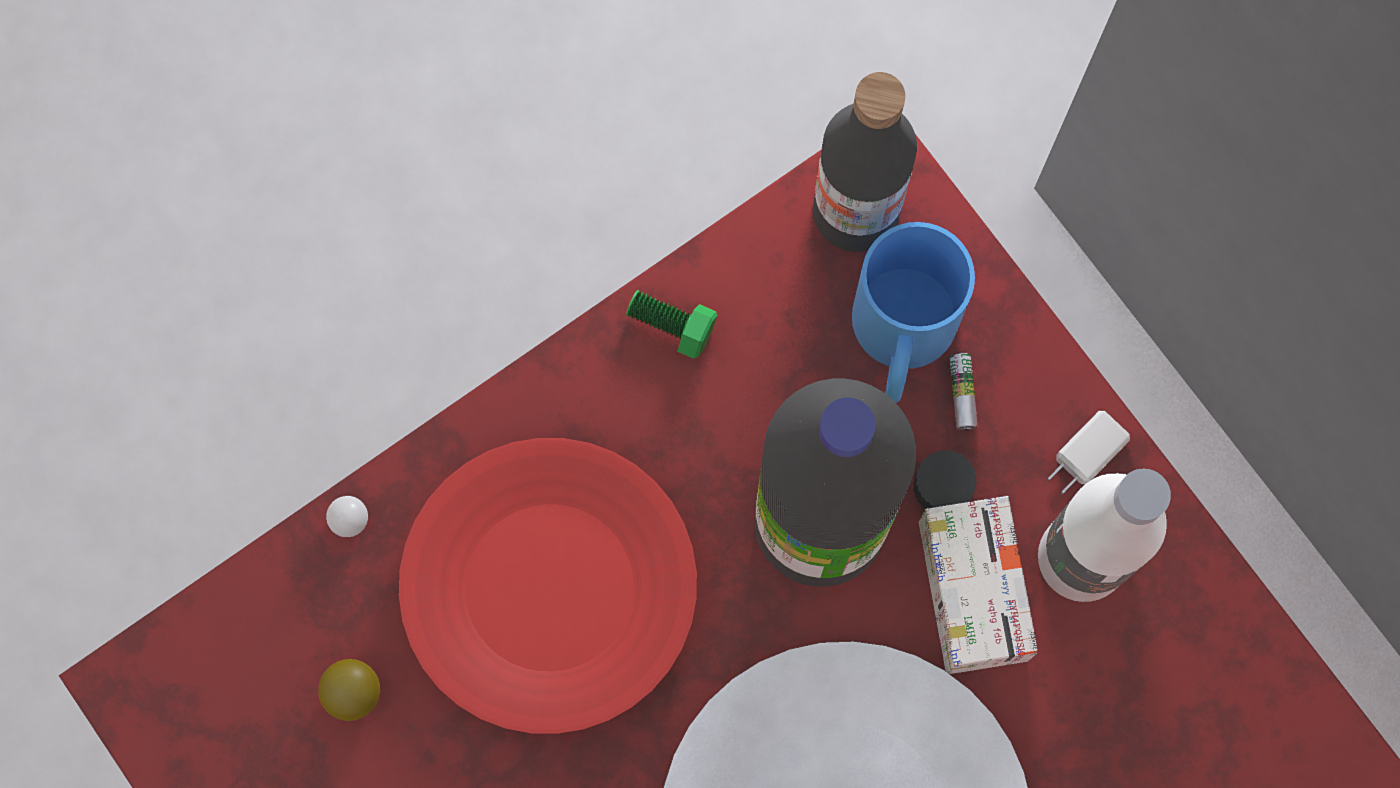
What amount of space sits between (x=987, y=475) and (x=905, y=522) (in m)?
0.064

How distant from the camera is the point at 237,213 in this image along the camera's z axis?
7.846 ft

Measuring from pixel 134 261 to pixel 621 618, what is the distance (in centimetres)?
95.6

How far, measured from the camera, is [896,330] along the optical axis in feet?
5.130

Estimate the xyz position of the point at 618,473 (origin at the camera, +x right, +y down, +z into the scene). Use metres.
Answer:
(-0.054, 0.053, 1.622)

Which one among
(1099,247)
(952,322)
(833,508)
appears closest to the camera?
(833,508)

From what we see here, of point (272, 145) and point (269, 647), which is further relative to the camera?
point (272, 145)

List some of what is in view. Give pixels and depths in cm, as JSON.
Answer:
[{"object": "cap", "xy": [944, 480], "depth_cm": 161.4}, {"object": "ball", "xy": [347, 516], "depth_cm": 160.6}]

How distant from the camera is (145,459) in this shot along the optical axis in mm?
2337

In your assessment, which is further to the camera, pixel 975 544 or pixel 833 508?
pixel 975 544

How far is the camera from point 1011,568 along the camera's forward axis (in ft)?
5.159

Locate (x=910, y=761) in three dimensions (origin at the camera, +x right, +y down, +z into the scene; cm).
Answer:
(13.7, 24.0, 159.3)

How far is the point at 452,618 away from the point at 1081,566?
0.413 m

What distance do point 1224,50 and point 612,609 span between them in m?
0.623

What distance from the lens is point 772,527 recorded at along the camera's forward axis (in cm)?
150.3

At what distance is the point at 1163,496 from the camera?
140.1 cm

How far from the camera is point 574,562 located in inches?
63.86

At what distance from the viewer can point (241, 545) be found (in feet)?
7.607
